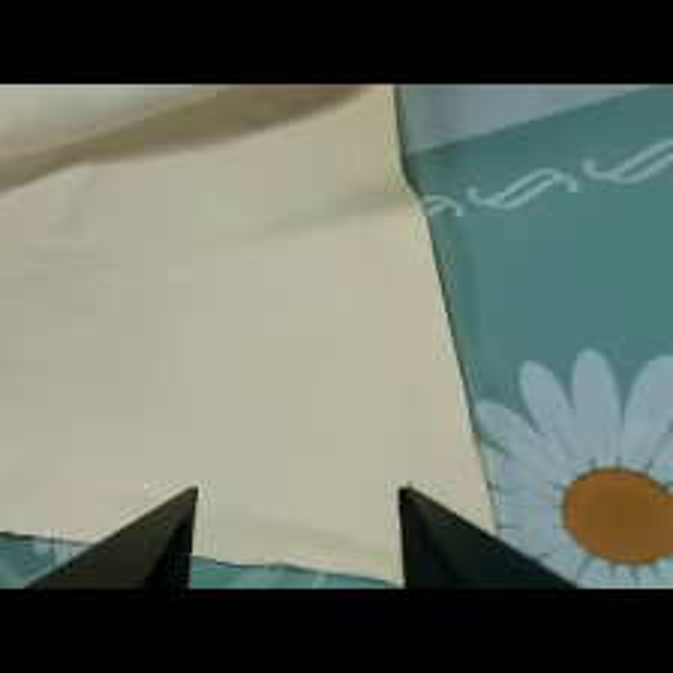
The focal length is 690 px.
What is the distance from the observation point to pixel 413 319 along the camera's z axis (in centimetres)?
25.4

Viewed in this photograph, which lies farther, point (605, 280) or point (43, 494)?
point (43, 494)

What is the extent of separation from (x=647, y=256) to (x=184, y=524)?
0.505ft

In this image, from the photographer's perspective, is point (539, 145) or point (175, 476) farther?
point (175, 476)

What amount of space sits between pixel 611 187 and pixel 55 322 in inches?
10.83

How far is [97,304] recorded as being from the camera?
34.4 cm

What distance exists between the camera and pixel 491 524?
10.58 inches

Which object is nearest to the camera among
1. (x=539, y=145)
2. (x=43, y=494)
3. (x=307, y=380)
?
(x=539, y=145)

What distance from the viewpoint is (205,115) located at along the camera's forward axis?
26.6 centimetres

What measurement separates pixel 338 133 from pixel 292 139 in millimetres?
19

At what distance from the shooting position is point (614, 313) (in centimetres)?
21.5

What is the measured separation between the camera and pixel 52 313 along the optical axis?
365mm

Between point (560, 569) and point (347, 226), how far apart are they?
15.1cm

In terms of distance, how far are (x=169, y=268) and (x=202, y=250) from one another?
0.073 ft

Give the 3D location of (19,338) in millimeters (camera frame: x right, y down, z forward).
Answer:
(-153, -21, 388)

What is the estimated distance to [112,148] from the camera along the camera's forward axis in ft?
0.975

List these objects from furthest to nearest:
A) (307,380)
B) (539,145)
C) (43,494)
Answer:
1. (43,494)
2. (307,380)
3. (539,145)

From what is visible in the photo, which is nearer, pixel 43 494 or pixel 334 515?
pixel 334 515

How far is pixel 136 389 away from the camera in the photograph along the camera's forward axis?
0.353 m

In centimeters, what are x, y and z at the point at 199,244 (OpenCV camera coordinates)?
(-4.0, -5.6, 29.5)

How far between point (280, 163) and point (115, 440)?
0.621 feet

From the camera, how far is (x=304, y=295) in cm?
27.7

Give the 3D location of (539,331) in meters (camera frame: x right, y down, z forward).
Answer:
(0.083, -0.014, 0.230)
